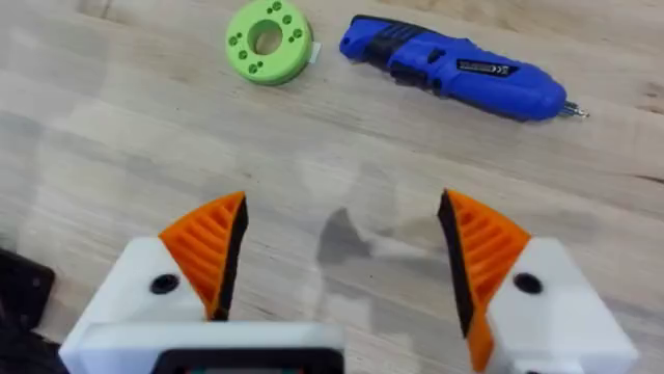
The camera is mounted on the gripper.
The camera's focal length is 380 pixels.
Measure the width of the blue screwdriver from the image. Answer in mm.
About 48 mm.
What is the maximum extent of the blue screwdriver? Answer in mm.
Roughly 225 mm.
